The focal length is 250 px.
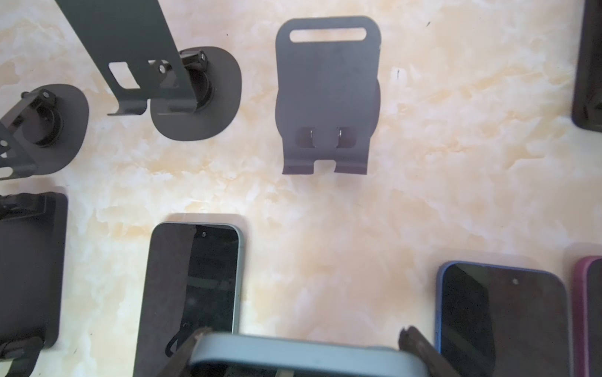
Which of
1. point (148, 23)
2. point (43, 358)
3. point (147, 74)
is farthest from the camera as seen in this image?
point (43, 358)

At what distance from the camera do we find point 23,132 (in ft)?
0.746

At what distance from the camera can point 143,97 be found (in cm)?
17.0

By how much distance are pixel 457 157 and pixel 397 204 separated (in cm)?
5.4

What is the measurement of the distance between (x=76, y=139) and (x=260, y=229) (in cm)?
18.8

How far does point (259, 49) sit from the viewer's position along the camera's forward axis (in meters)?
0.222

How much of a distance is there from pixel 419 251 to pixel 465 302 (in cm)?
3.7

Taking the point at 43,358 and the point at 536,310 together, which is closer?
the point at 536,310

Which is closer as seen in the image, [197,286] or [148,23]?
[148,23]

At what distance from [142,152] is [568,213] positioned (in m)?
0.319

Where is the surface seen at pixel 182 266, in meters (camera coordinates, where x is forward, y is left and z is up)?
(0.180, 0.086, -0.053)

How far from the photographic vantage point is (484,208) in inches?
6.68

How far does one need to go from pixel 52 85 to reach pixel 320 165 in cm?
26.7

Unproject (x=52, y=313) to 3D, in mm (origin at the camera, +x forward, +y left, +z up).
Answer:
(191, 193, -91)

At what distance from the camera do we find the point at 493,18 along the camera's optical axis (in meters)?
0.200

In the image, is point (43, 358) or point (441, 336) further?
point (43, 358)

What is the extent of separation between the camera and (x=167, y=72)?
160 millimetres

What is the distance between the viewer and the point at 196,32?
0.236 meters

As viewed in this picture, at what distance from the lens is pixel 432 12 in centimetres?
20.8

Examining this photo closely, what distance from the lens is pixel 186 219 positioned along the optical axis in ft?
0.645

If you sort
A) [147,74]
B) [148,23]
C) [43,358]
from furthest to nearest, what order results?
[43,358], [147,74], [148,23]

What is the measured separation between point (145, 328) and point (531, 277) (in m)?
0.256

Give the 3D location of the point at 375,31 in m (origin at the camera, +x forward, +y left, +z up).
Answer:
(0.133, -0.039, 0.076)
